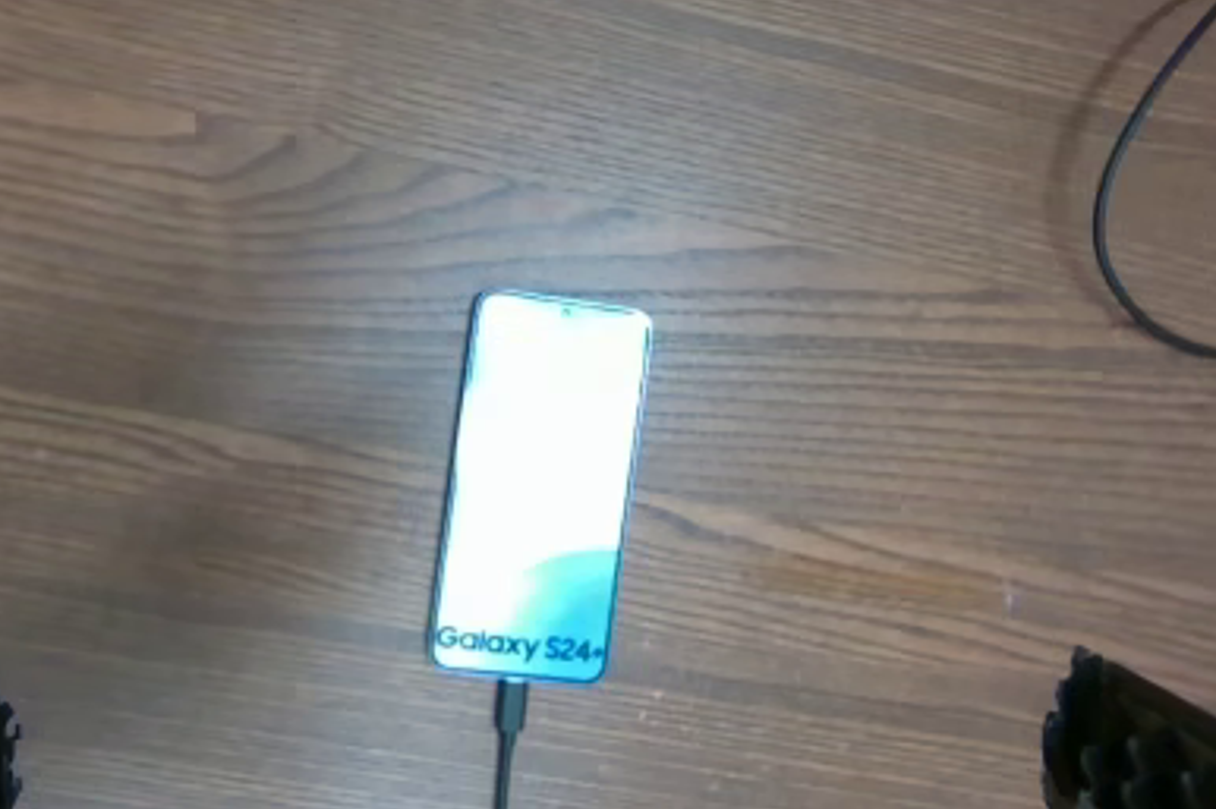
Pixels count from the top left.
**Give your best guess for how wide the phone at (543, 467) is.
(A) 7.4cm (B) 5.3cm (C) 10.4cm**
A

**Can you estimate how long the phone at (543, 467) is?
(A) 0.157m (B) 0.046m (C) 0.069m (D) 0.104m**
A

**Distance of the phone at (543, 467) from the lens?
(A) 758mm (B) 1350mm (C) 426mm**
C

